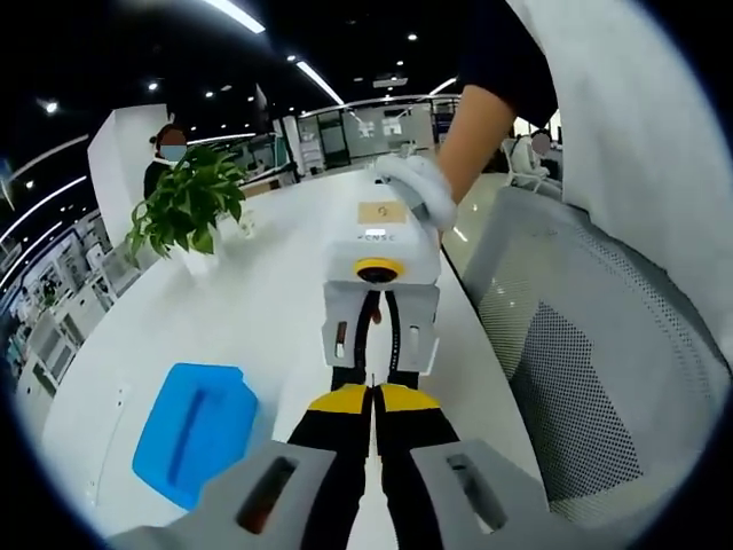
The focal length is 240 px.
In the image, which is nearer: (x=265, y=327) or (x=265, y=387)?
(x=265, y=387)

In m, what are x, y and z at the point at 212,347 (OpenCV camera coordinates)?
(-0.253, 0.114, 0.312)

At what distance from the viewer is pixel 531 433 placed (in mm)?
172

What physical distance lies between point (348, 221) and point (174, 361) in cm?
39.9

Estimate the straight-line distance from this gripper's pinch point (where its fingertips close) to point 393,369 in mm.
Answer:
47

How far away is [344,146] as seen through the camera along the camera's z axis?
5160mm

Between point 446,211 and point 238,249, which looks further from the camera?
point 238,249

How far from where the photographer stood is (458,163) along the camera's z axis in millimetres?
223

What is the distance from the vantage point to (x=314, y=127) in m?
4.904

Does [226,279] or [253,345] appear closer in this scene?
[253,345]

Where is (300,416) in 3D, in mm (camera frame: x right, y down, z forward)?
(-73, 145, 212)

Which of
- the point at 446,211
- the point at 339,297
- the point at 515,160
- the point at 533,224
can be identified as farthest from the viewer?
the point at 515,160

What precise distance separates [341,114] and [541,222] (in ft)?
19.407

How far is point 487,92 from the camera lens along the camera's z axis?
0.191 m

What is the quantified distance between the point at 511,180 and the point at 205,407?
261.7 cm

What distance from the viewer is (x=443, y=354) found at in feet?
0.832

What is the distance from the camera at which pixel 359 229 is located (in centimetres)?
12.1

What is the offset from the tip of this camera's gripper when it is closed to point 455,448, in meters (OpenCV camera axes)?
(0.020, -0.010, -0.063)

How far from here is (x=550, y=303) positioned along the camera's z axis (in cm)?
21.1

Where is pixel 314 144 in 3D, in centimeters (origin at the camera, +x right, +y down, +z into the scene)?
(-137.5, -314.6, 510.8)

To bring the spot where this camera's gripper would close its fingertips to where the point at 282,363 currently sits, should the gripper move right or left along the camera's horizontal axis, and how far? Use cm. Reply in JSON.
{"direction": "left", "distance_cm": 11.6}

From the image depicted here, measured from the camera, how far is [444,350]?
0.849 feet

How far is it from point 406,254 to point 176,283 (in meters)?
0.739

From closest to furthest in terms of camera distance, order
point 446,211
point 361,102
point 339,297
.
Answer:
point 446,211
point 339,297
point 361,102

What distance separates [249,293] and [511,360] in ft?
1.491

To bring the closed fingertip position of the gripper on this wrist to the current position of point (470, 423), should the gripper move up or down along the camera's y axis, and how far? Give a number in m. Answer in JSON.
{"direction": "down", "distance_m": 0.077}

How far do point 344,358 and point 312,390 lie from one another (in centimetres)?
10.8
